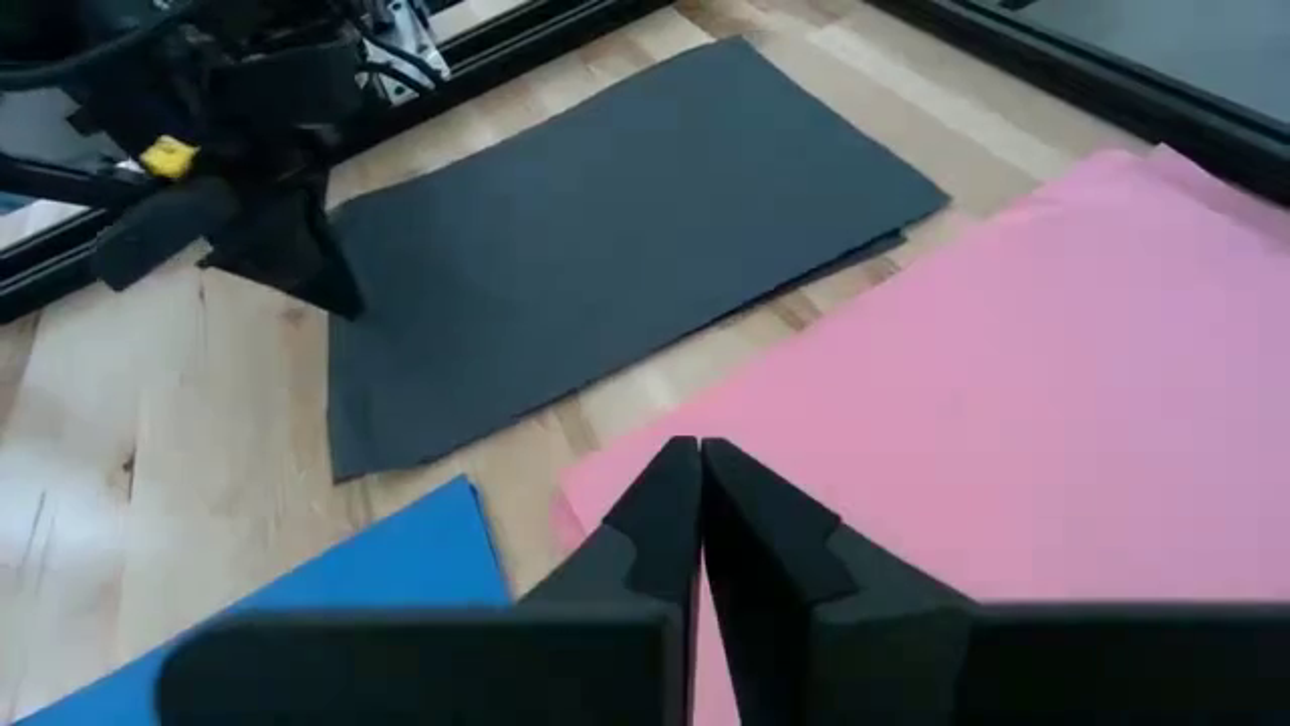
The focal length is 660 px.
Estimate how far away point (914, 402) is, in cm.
26.4
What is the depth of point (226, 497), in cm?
32.7
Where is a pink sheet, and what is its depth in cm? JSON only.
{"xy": [1028, 410], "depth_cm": 25.0}
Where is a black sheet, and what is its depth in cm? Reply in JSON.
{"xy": [571, 249], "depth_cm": 37.5}
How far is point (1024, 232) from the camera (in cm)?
30.0
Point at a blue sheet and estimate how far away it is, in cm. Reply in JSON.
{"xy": [418, 561], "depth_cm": 27.8}
